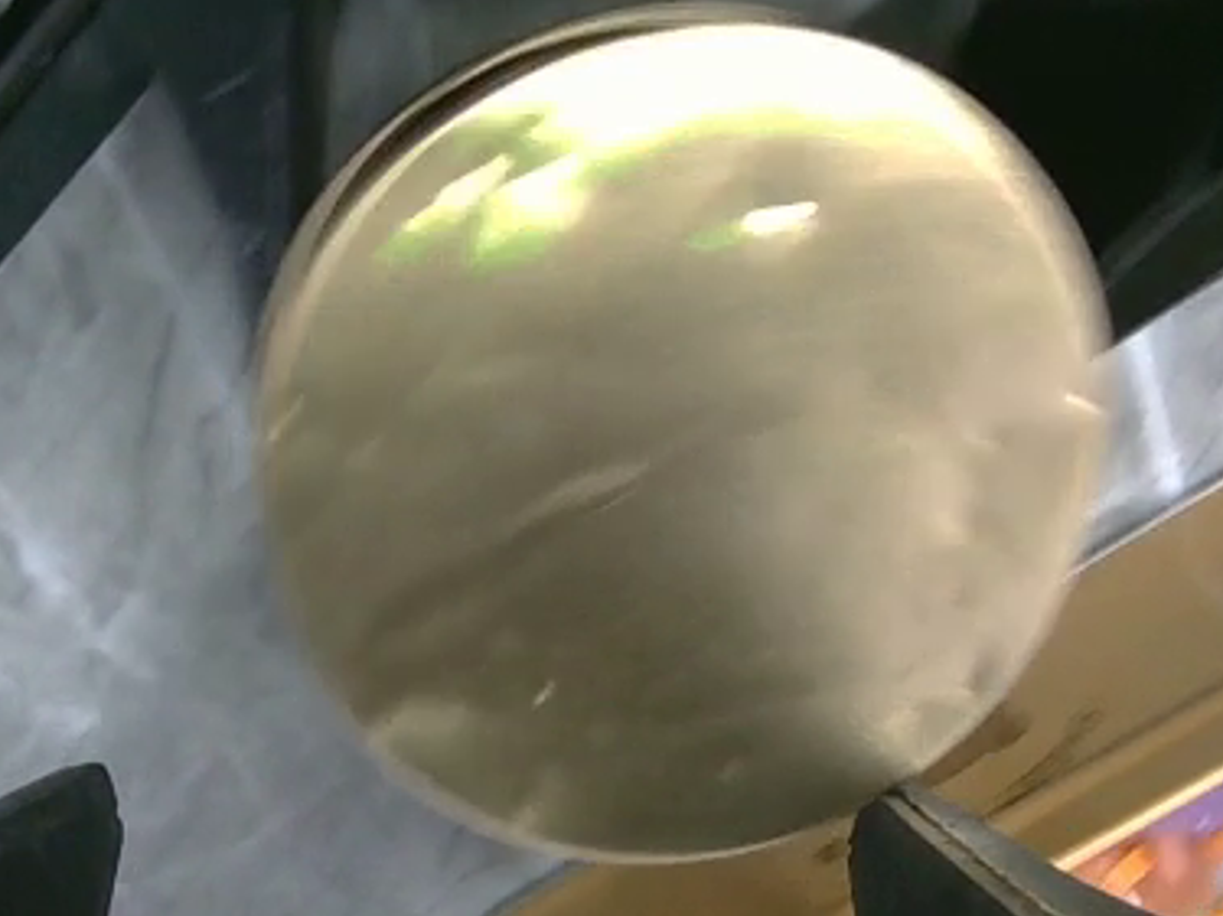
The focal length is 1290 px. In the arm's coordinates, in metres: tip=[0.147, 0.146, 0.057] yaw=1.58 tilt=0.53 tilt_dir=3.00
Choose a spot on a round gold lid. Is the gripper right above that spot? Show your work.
Round gold lid: at (683, 402)
Spot straight below the gripper: (471, 801)
Offset right in the picture: about 0.019 m
Offset up in the picture: about 0.049 m
Picture right, in the arm's axes = (cos(yaw), sin(yaw)) = (cos(1.58), sin(1.58)) = (-0.009, 1.000)
Picture up, in the arm's axes = (-sin(yaw), cos(yaw)) = (-1.000, -0.009)
Move = offset right * picture right + offset up * picture up = 0.019 * (-0.009, 1.000) + 0.049 * (-1.000, -0.009) = (-0.049, 0.019) m
Target = tip + move = (0.147, 0.146) + (-0.049, 0.019) = (0.098, 0.165) m
Length of the move = sqrt((-0.049)^2 + 0.019^2) = 0.053 m
Lined up (within 0.02 m)? 0.053 >= 0.02, so no
